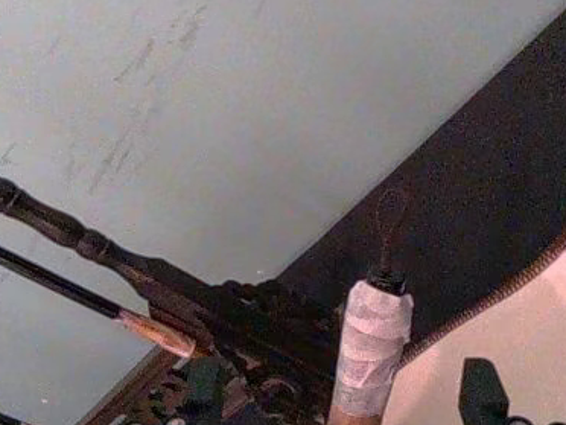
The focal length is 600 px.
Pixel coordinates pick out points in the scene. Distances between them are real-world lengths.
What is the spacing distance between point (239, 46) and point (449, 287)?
19.0cm

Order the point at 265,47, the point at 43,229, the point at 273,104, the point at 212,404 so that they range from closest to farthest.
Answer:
the point at 212,404 → the point at 43,229 → the point at 265,47 → the point at 273,104

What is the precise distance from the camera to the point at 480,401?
14.8cm

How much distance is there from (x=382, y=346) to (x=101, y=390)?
21.11 inches

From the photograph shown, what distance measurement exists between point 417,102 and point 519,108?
77 mm

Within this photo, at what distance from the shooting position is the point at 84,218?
1.520ft

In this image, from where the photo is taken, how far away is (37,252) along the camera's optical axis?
0.488 meters

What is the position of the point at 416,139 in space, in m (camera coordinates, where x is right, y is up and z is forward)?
(0.091, 0.050, 0.403)

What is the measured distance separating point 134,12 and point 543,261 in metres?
0.266

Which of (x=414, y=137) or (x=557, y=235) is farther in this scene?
(x=414, y=137)

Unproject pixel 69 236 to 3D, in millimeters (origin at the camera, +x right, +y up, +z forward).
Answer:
(-87, -10, 251)

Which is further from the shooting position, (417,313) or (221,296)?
(417,313)

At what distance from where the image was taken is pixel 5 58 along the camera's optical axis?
38.0 centimetres

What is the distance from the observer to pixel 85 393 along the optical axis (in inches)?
24.11

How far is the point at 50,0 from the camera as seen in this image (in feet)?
1.162

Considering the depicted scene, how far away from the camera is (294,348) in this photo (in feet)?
0.965

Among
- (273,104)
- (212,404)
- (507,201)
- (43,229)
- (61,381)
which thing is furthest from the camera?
(61,381)

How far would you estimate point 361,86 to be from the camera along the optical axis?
0.381 meters

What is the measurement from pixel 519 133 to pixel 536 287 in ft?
0.330

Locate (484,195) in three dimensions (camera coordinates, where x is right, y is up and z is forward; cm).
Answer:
(10.8, 0.9, 31.6)

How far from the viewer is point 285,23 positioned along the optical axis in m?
0.357

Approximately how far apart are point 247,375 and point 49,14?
0.803 feet

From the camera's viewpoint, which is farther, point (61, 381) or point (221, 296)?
point (61, 381)
